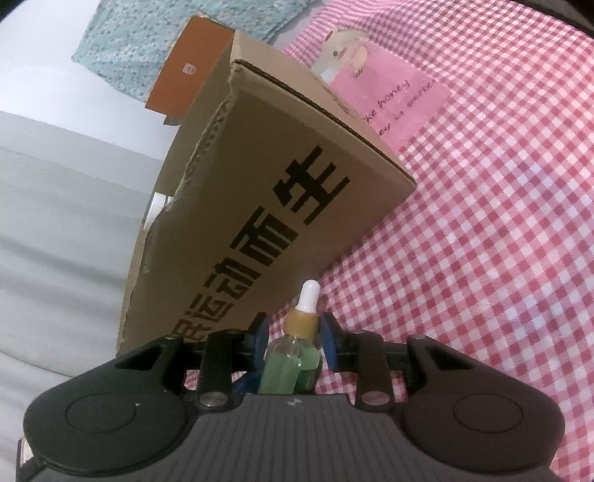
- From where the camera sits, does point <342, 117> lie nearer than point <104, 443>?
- No.
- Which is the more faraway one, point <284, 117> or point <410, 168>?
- Point <410, 168>.
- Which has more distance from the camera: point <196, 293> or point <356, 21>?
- Point <356, 21>.
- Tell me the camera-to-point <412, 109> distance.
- Roughly 6 inches.
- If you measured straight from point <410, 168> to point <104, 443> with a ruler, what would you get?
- Roughly 7 inches.
